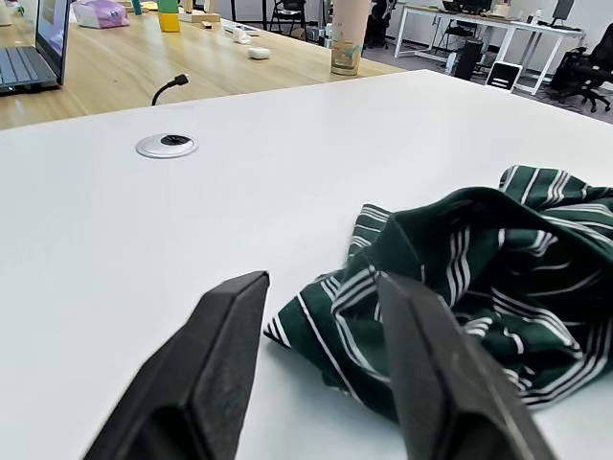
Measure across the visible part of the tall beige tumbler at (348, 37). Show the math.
Physical size ≈ 6.5 cm
Opposite edges: (332, 36), (363, 38)
Size in pixels = sqrt((363 - 332)^2 + (38 - 36)^2) = 31 px
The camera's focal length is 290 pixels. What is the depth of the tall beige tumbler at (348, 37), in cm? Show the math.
Depth = focal length * physical size / size in pixels = 290 * 6.5 / 31 = 60.8 cm
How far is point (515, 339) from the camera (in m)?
0.14
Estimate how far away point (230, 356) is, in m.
0.07
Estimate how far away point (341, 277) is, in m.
0.15
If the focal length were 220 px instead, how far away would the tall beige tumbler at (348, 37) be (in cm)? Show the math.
Depth = focal length * physical size / size in pixels = 220 * 6.5 / 31 = 46.1 cm
